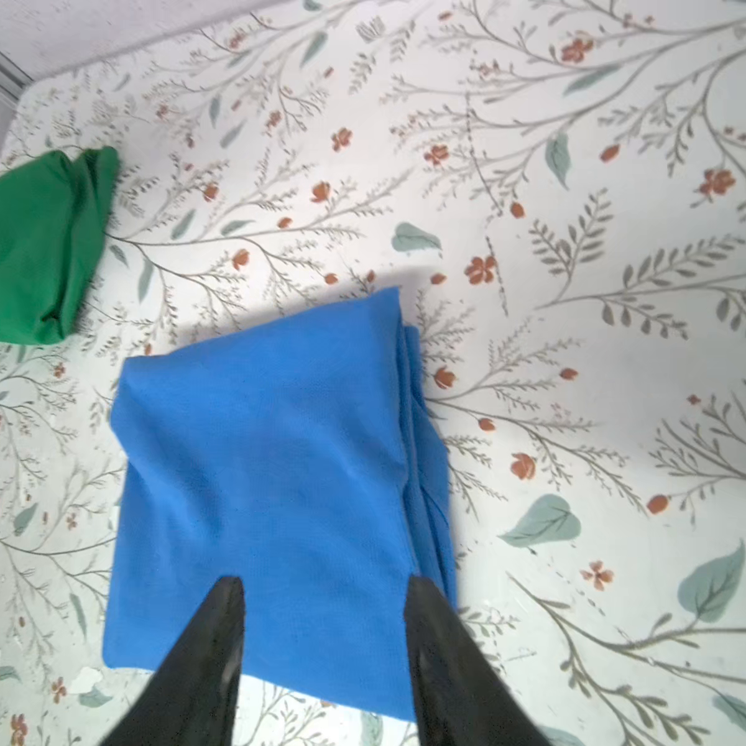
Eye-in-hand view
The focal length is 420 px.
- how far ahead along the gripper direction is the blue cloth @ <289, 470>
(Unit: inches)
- Roughly 4.6in.
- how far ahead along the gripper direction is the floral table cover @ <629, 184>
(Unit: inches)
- Roughly 6.4in.
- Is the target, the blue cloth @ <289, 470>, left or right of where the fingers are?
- Left.
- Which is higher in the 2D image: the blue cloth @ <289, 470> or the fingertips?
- The blue cloth @ <289, 470>.
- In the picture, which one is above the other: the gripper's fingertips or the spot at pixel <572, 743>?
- The gripper's fingertips.
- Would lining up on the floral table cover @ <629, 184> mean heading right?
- Yes.
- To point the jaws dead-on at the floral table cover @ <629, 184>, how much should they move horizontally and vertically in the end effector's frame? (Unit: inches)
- 6.2in to the right / 2.7in up.
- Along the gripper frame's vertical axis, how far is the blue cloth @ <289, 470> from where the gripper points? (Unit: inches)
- 2.5in down.
